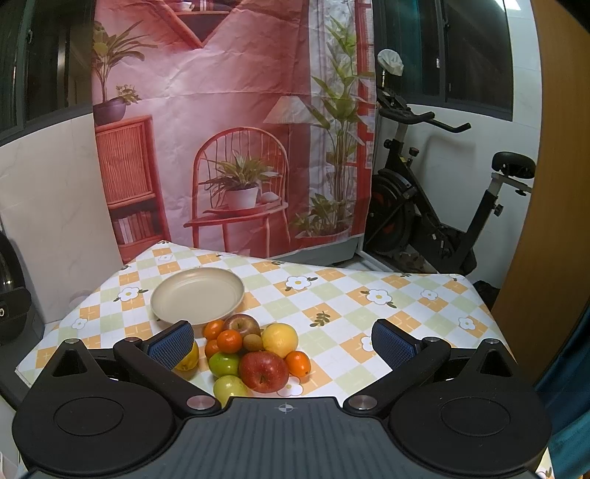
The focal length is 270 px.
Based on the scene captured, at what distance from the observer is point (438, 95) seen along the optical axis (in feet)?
4.219

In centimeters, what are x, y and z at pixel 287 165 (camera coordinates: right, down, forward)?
(2.3, -39.4, 113.8)

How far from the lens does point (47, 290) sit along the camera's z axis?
1.058m

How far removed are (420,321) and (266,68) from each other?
1.017 m

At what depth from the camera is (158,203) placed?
0.937 metres

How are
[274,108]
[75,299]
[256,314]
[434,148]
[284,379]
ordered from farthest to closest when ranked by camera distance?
[434,148], [75,299], [274,108], [256,314], [284,379]

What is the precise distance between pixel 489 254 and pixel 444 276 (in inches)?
35.41

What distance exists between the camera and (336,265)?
159.1 cm

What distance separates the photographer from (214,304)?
1.778 feet

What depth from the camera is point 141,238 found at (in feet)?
3.128

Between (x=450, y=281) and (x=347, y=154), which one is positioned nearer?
(x=450, y=281)

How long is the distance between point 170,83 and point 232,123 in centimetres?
29.1

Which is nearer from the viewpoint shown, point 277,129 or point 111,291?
point 111,291

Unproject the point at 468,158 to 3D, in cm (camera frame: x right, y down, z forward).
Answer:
(99.9, -52.7, 115.3)

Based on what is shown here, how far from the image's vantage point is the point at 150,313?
20.38 inches

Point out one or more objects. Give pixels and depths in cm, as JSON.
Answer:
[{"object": "printed backdrop", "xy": [221, 111], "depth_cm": 90.2}, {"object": "plate", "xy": [197, 295], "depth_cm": 56.8}, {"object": "exercise bike", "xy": [424, 206], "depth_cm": 123.9}, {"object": "checkered flowery tablecloth", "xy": [332, 295], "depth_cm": 57.3}, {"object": "big red apple", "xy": [264, 370], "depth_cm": 34.5}, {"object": "yellow orange", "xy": [280, 339], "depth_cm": 40.0}]

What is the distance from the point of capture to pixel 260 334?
0.425 meters

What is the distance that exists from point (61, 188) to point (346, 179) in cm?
139.4
